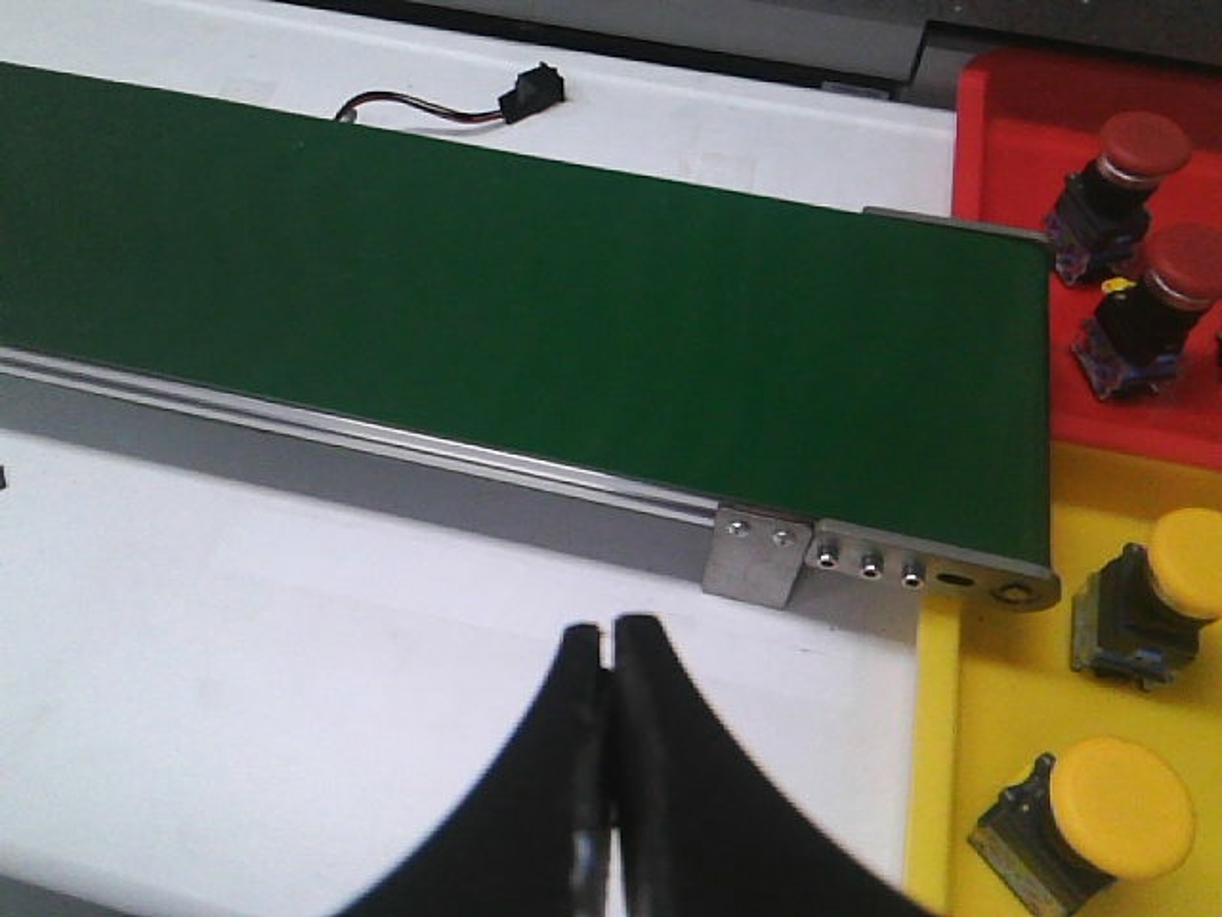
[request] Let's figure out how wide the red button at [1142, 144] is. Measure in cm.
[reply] 3.7
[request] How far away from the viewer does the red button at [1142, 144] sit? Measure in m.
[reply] 0.405
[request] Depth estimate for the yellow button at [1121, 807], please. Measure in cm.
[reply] 26.0
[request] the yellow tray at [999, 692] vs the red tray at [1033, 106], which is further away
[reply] red tray
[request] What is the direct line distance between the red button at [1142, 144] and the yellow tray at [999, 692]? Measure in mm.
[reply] 241
